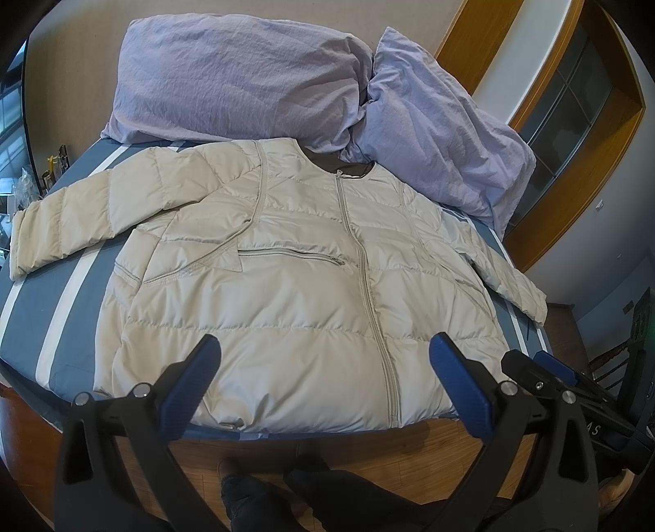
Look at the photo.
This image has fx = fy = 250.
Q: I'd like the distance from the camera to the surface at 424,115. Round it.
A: 49 cm.
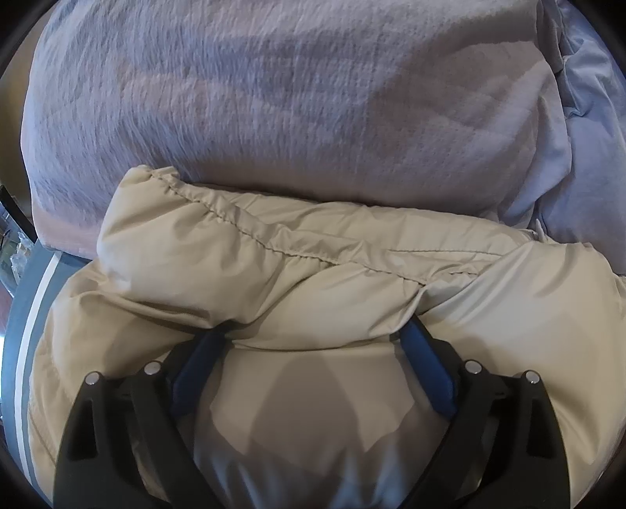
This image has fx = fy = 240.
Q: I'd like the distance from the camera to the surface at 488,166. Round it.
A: 11 cm.
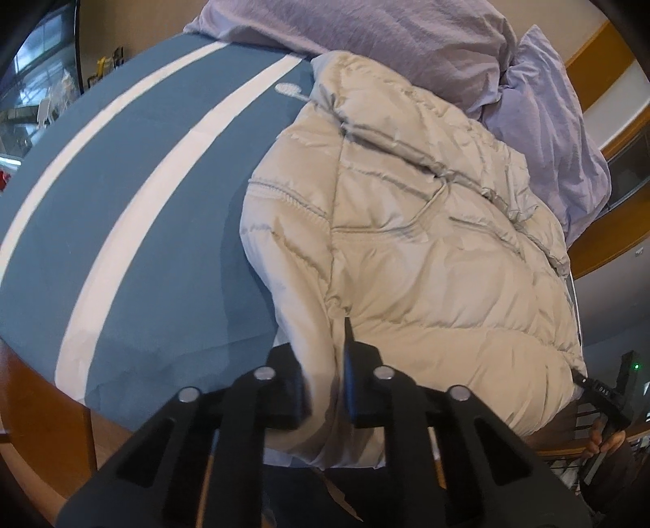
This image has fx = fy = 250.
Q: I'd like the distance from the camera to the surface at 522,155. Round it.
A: 29 cm.
